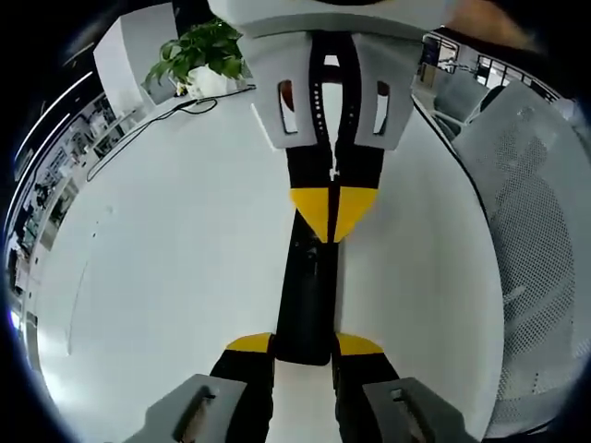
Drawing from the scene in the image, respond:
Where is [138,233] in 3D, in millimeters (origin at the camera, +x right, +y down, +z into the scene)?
(-224, -5, 188)

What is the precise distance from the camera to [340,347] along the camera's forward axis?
0.285 feet

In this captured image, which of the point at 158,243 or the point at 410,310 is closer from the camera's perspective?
the point at 410,310

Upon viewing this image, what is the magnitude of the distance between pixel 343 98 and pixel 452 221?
174 mm

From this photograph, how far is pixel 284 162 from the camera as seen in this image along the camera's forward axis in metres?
0.22

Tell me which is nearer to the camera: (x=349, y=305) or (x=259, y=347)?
(x=259, y=347)

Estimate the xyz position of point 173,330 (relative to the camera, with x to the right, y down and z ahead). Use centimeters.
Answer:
(-11.9, 8.4, 12.9)

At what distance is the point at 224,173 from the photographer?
0.23 metres

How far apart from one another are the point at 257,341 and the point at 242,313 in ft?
0.18

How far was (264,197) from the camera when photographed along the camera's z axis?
19.7cm

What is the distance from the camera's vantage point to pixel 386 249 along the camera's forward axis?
0.520 ft

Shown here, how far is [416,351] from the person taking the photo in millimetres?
113

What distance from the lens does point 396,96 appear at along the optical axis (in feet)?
0.23

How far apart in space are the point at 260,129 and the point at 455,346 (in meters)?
0.37

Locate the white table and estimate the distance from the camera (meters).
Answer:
(165,276), 0.156 meters

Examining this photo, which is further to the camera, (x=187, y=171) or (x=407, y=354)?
(x=187, y=171)

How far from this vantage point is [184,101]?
0.51 metres

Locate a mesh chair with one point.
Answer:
(531, 221)

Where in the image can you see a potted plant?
(205,51)

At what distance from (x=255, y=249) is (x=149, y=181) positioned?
0.26 m
